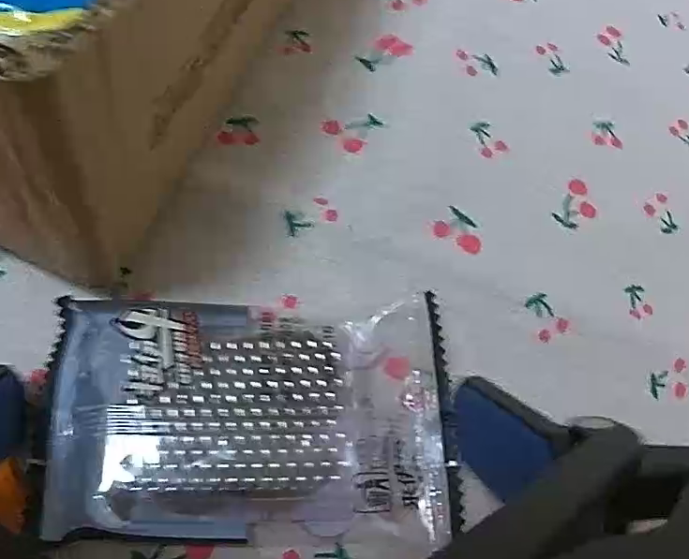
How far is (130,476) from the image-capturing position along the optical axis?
0.125 m

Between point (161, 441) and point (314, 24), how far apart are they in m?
0.142

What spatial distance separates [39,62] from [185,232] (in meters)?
0.083

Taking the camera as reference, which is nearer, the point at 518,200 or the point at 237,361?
the point at 237,361

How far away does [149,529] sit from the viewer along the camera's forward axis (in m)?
0.123

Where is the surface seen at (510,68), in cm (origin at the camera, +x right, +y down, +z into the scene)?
(5.5, -6.6, 21.4)

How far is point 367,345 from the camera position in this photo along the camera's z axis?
150 millimetres

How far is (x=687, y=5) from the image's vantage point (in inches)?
9.86

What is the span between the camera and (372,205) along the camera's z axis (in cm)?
18.4

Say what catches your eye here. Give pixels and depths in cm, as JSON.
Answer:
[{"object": "dark silver-patterned snack packet", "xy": [245, 419], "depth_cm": 13.4}]

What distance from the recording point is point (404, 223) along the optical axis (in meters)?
0.183

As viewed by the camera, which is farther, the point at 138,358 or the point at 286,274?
the point at 286,274

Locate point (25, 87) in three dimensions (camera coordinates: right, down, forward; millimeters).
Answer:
(-47, -28, 93)

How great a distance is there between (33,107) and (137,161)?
0.040 metres

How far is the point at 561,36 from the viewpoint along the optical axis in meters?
0.226

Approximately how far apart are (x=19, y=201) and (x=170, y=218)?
0.051 m

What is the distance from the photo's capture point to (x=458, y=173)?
193mm
